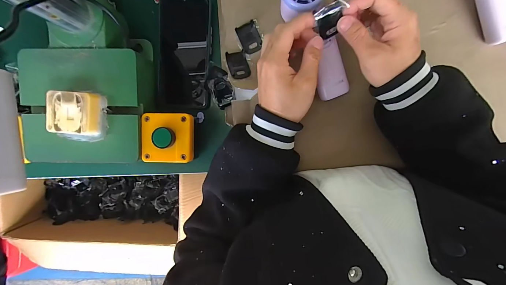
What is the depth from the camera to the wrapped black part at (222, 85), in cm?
36.4
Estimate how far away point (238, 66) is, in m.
0.347
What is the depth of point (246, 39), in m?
0.344
